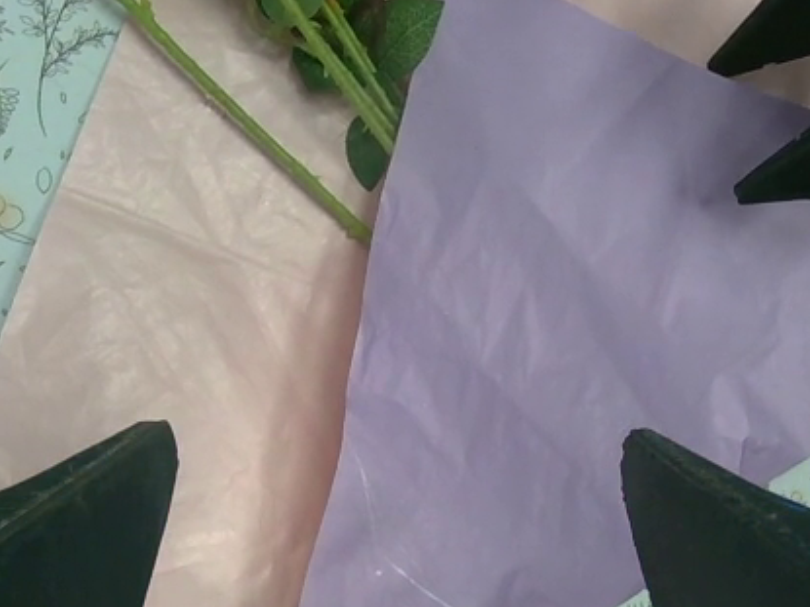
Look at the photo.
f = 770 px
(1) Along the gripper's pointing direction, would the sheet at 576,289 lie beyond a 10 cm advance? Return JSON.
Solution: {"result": true}
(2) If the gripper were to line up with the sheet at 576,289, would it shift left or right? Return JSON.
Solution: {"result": "right"}
